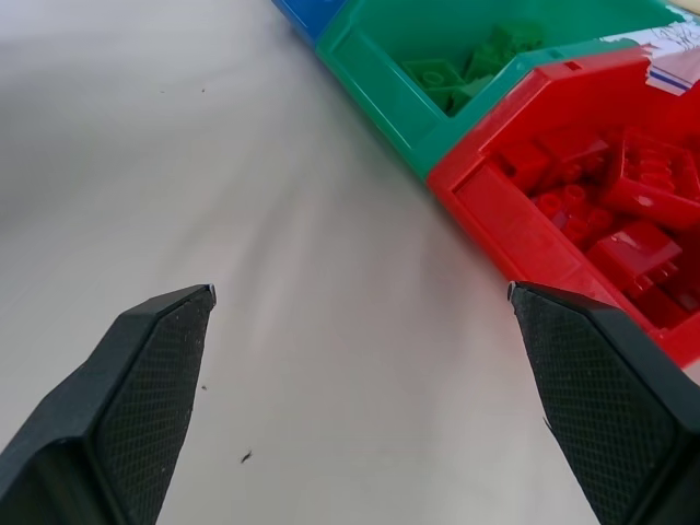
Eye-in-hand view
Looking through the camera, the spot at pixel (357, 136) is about 27 cm away.
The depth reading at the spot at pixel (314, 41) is 26 cm.
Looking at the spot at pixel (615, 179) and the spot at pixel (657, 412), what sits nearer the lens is the spot at pixel (657, 412).
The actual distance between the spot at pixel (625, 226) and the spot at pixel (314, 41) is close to 20 cm.
